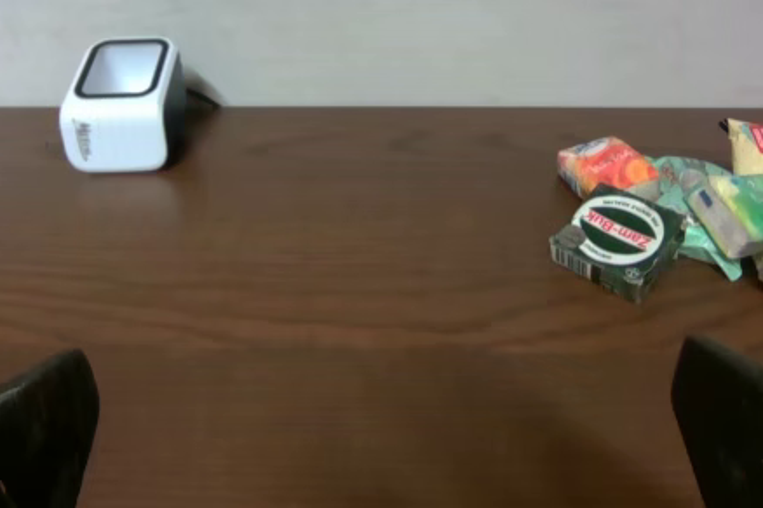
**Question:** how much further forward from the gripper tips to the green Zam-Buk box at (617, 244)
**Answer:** 24.0 cm

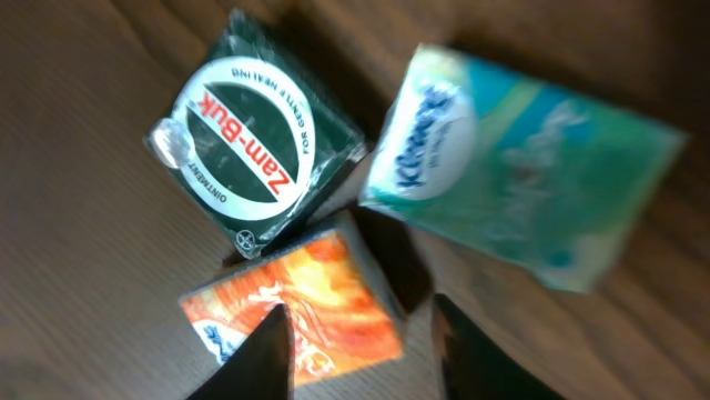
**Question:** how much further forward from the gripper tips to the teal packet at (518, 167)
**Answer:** 2.1 cm

